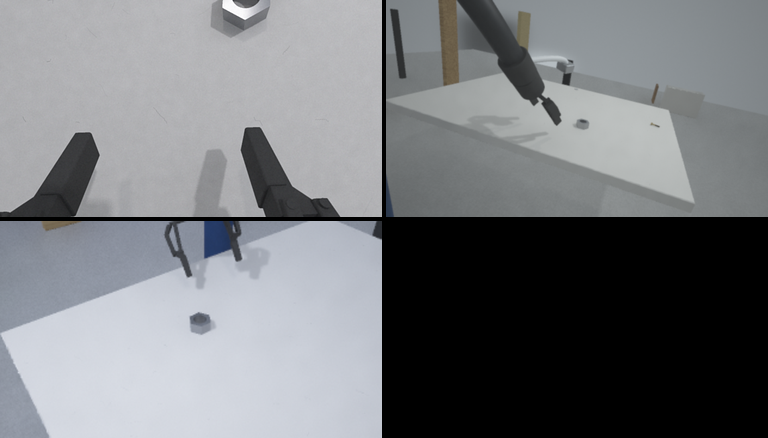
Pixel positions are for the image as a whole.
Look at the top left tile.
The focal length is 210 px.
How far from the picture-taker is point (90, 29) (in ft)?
0.734

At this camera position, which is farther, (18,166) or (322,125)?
(18,166)

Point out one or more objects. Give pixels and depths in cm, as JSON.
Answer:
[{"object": "nut", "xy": [244, 15], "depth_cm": 17.4}]

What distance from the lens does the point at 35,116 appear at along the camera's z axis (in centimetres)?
22.8

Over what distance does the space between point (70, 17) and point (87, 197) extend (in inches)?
7.52

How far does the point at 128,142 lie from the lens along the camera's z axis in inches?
8.09

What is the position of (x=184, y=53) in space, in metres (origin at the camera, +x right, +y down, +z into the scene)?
(-0.006, -0.053, 0.202)

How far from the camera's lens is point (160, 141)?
0.655 feet

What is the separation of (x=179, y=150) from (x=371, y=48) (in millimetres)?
184

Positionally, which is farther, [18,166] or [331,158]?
[18,166]

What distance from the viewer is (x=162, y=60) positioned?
0.206 metres

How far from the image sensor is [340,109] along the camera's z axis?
0.569 feet

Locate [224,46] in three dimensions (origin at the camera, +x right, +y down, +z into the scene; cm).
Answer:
(3.1, -5.7, 19.6)

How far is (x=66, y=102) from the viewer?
0.222 meters

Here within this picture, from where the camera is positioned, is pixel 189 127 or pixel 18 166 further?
pixel 18 166

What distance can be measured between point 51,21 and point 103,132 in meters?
0.141

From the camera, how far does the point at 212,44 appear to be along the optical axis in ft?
0.650

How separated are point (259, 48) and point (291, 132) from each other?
78 millimetres
